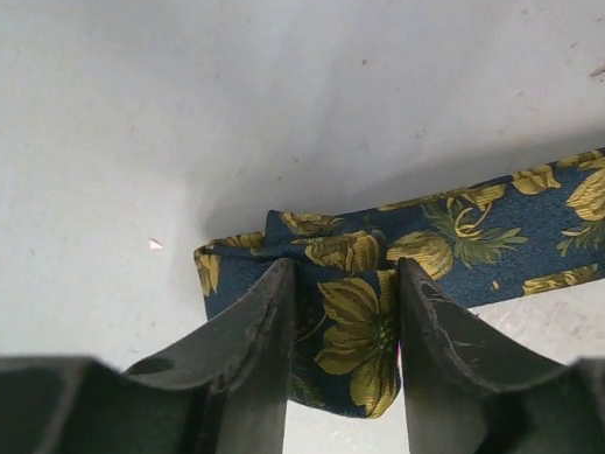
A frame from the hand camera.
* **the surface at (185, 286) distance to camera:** 0.184 metres
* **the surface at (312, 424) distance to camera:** 0.207 metres
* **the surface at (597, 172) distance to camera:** 0.144 metres
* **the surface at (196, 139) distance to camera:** 0.163 metres
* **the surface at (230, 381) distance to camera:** 0.072 metres
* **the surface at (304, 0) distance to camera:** 0.144 metres
